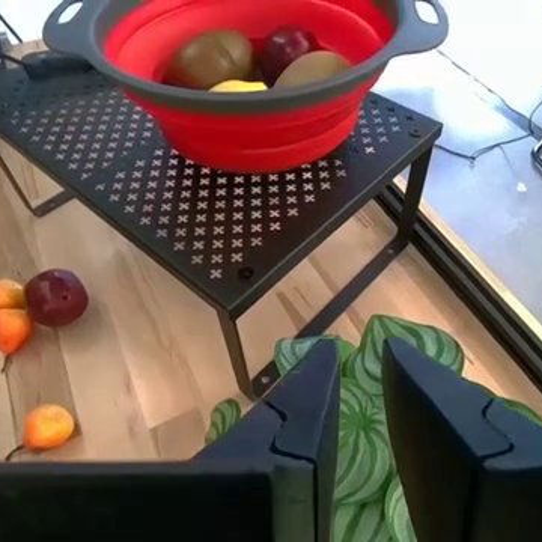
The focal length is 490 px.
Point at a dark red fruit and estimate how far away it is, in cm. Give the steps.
Location: (56, 292)
Edge pixels: (42, 272), (67, 322)
Size in pixels = √((67 − 42)² + (322 − 272)²) = 56 px
True size ≈ 4.5 cm
Depth = focal length × true size / size in pixels = 490 × 4.5 / 56 = 39.4 cm
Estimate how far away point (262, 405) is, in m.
0.072
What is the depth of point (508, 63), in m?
2.305
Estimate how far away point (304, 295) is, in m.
0.433
